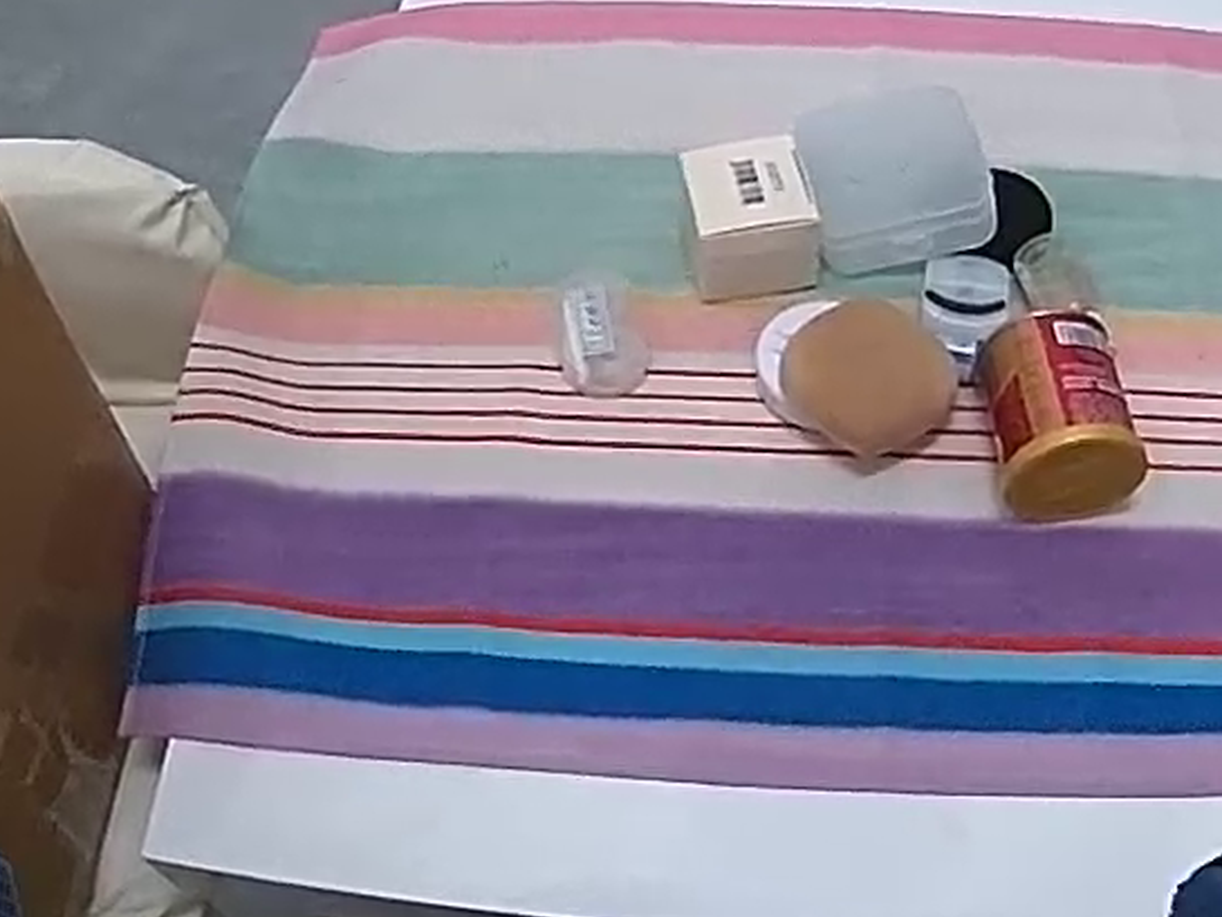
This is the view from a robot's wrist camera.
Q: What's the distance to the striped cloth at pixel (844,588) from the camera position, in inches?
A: about 20.8 in
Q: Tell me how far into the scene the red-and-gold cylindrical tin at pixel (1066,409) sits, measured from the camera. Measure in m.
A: about 0.496 m
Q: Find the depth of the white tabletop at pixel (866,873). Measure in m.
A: about 0.468 m
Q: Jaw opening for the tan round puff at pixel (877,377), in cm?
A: about 6.5 cm
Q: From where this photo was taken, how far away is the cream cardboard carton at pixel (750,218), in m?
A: about 0.579 m
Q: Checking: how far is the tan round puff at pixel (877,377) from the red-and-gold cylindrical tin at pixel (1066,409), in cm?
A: about 7.7 cm
